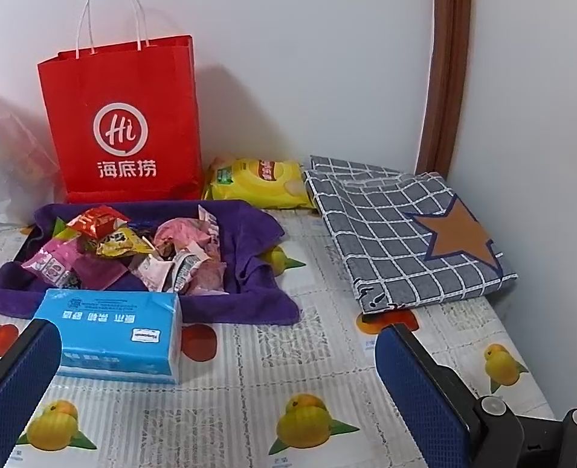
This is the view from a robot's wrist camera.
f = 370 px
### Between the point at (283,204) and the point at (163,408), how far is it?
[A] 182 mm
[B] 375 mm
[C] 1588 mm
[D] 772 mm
[B] 375 mm

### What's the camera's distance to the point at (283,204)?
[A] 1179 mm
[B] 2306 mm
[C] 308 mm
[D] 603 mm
[D] 603 mm

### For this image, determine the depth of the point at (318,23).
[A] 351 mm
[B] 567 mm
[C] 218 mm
[B] 567 mm

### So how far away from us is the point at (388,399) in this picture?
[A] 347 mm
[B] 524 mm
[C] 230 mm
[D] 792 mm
[A] 347 mm

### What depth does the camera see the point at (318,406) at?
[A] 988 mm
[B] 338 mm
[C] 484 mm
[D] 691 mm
[B] 338 mm

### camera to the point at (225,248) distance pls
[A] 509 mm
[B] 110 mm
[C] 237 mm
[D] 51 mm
[A] 509 mm

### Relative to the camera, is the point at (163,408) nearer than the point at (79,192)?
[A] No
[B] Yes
[B] Yes

